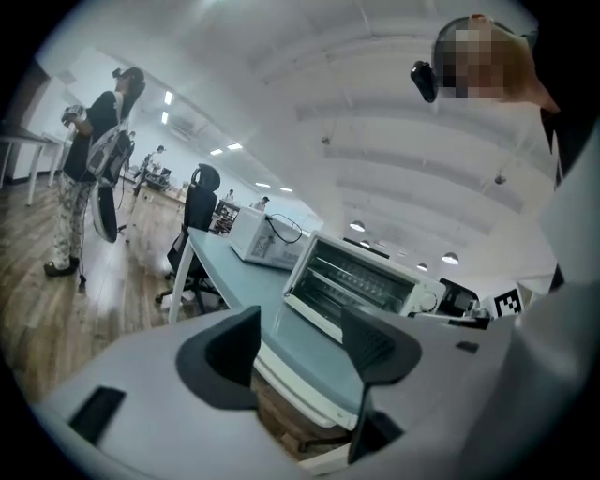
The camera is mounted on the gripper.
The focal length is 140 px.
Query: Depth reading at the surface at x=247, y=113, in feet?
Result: 6.6 ft.
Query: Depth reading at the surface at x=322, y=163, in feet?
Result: 13.5 ft.
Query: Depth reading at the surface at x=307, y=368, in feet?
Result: 0.7 ft.
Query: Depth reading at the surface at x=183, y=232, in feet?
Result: 2.9 ft.
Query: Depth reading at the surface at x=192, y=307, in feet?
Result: 3.3 ft.
